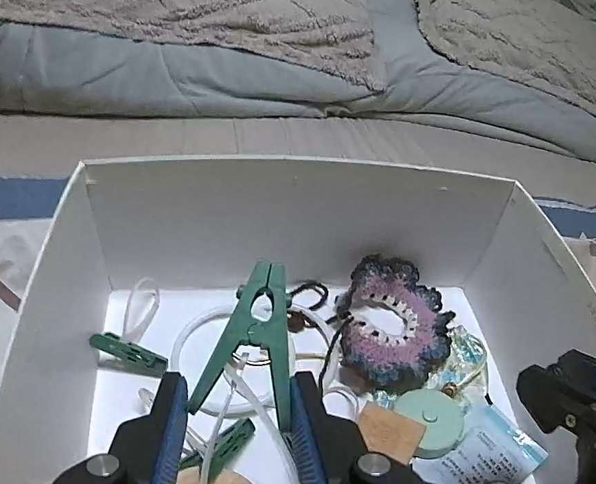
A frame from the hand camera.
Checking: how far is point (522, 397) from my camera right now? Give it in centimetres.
Around 16.5 cm.
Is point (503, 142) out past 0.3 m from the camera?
Yes.
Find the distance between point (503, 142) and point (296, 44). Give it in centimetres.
Around 39.9 cm.
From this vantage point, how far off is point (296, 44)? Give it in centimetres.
Around 57.4 cm.
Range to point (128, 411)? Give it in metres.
Around 0.232 m.
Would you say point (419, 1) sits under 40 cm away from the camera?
No.
